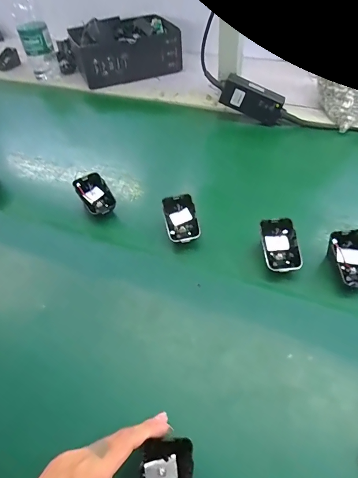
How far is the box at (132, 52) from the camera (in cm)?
83.2
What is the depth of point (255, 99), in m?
0.623
